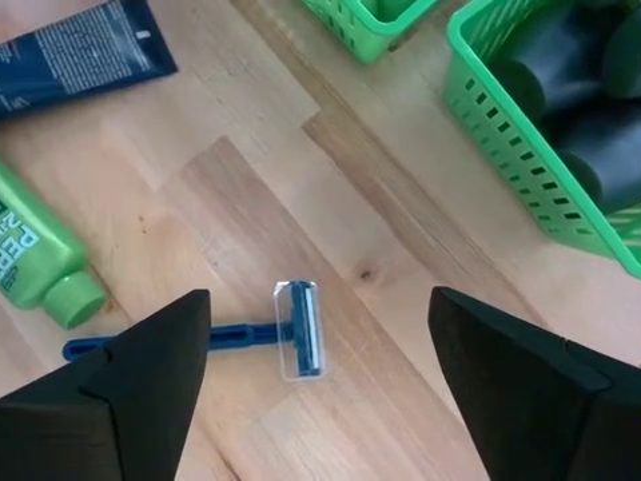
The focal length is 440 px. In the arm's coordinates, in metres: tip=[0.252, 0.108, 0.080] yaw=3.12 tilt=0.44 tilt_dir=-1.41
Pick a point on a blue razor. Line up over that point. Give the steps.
Blue razor: pixel (295, 332)
Spot straight below the gripper: (328, 294)
Gap right in the picture ≈ -0.014 m
Gap up in the picture ≈ -0.016 m
Picture right, in the arm's axes = (cos(yaw), sin(yaw)) = (cos(3.12), sin(3.12)) = (-1.000, 0.022)
Picture up, in the arm's axes = (-sin(yaw), cos(yaw)) = (-0.022, -1.000)
Move = gap right * picture right + gap up * picture up = -0.014 * (-1.000, 0.022) + (-0.016) * (-0.022, -1.000) = (0.014, 0.016) m
Goal = tip + move = (0.252, 0.108) + (0.014, 0.016) = (0.266, 0.124) m
Length of the move = sqrt(0.014^2 + 0.016^2) = 0.021 m
Lined up before moving (within 0.02 m)? 0.021 >= 0.02, so no
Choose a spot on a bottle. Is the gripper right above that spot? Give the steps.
Bottle: pixel (19, 245)
Spot straight below the gripper: (328, 294)
Gap right in the picture ≈ -0.128 m
Gap up in the picture ≈ 0.020 m
Picture right, in the arm's axes = (cos(yaw), sin(yaw)) = (cos(3.12), sin(3.12)) = (-1.000, 0.022)
Picture up, in the arm's axes = (-sin(yaw), cos(yaw)) = (-0.022, -1.000)
Move = gap right * picture right + gap up * picture up = -0.128 * (-1.000, 0.022) + 0.020 * (-0.022, -1.000) = (0.128, -0.023) m
Goal = tip + move = (0.252, 0.108) + (0.128, -0.023) = (0.380, 0.085) m
Length of the move = sqrt(0.128^2 + (-0.023)^2) = 0.130 m
Lined up (within 0.02 m)? 0.130 >= 0.02, so no
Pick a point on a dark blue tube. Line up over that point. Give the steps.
Dark blue tube: pixel (96, 52)
Spot straight below the gripper: (328, 294)
Gap right in the picture ≈ -0.108 m
Gap up in the picture ≈ 0.112 m
Picture right, in the arm's axes = (cos(yaw), sin(yaw)) = (cos(3.12), sin(3.12)) = (-1.000, 0.022)
Picture up, in the arm's axes = (-sin(yaw), cos(yaw)) = (-0.022, -1.000)
Move = gap right * picture right + gap up * picture up = -0.108 * (-1.000, 0.022) + 0.112 * (-0.022, -1.000) = (0.106, -0.114) m
Goal = tip + move = (0.252, 0.108) + (0.106, -0.114) = (0.358, -0.006) m
Length of the move = sqrt(0.106^2 + (-0.114)^2) = 0.156 m
Lined up before moving (within 0.02 m)? 0.156 >= 0.02, so no
